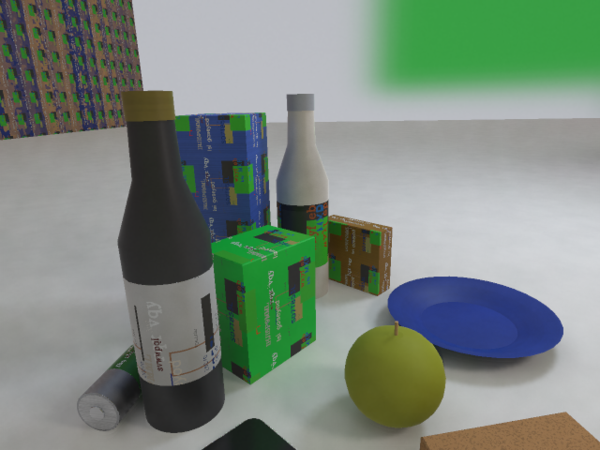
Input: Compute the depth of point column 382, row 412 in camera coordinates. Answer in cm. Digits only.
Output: 26.3
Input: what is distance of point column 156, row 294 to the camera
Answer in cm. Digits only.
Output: 25.4
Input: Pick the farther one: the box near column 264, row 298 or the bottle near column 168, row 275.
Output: box
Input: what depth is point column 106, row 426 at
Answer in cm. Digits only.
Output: 28.6
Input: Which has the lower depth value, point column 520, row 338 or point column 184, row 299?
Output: point column 184, row 299
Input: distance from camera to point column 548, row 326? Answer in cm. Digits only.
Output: 37.8
